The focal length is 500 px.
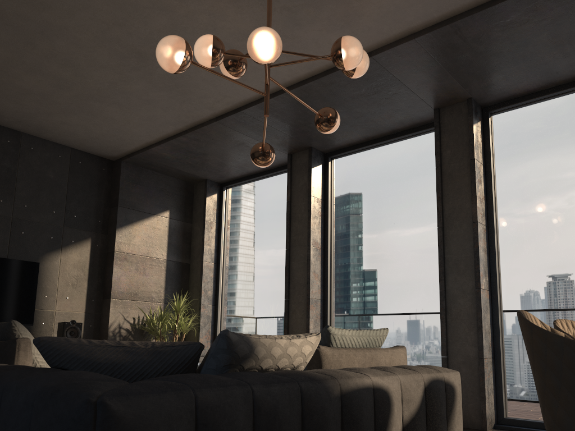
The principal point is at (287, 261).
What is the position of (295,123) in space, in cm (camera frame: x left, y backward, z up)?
(-9, -527, 147)

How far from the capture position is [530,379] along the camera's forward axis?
14.0 ft

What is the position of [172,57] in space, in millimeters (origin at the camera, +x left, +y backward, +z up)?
(588, -2539, 1042)

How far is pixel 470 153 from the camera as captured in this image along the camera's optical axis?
4581 millimetres

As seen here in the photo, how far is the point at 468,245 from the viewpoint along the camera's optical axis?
4.51 metres

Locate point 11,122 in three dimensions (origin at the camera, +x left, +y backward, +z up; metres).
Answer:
(3.07, -5.51, 1.54)

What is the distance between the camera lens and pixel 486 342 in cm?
433

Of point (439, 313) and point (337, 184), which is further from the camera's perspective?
point (337, 184)

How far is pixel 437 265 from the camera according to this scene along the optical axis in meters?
4.96

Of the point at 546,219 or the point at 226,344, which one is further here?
the point at 546,219

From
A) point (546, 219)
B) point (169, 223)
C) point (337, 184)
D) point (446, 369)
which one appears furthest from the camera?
point (169, 223)

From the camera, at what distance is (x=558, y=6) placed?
11.1ft

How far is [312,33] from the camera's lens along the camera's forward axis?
3832 millimetres

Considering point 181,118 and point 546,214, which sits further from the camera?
point 181,118

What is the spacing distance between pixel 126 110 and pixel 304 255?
2.48 m

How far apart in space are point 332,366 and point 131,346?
893mm

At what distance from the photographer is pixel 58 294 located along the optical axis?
5888mm

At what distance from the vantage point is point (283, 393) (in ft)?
4.84

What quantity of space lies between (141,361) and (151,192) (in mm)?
5546

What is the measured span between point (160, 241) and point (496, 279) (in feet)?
14.2

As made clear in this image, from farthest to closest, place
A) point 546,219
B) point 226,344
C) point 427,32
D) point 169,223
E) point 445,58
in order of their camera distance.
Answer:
point 169,223 → point 546,219 → point 445,58 → point 427,32 → point 226,344

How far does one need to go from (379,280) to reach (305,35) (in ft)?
8.64

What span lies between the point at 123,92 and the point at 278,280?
2.84 metres
